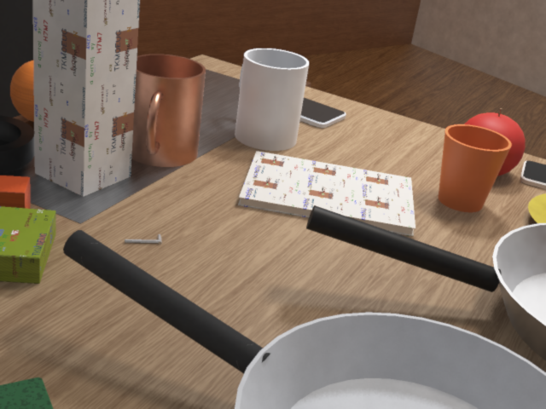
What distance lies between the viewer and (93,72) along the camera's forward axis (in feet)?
2.351

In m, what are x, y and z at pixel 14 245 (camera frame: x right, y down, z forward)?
(-0.213, 0.034, 0.628)

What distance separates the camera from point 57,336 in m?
0.574

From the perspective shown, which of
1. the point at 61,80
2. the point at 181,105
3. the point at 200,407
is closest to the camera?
the point at 200,407

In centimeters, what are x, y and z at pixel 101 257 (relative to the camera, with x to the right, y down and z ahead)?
(-12.4, 3.9, 55.3)

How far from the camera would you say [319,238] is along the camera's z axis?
29.94 inches

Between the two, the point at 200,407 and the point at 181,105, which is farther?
the point at 181,105

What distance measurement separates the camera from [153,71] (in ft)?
2.897

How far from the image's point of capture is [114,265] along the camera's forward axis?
0.550 metres

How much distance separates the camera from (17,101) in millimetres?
882

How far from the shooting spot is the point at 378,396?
1.823 ft

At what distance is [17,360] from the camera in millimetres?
545

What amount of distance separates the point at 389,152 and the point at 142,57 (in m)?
0.336

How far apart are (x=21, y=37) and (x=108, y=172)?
0.660 m

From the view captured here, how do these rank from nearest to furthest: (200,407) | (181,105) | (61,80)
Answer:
(200,407), (61,80), (181,105)

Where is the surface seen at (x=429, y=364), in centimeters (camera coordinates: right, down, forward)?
(11.8, 12.1, 57.4)

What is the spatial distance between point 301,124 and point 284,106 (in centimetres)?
12.0

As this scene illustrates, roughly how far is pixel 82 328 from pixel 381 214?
1.149ft

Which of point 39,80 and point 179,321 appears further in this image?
point 39,80

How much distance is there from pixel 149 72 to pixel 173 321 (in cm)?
42.6

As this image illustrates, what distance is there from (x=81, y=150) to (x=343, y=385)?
1.169ft

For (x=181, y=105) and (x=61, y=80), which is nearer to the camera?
(x=61, y=80)

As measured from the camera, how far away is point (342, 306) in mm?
660
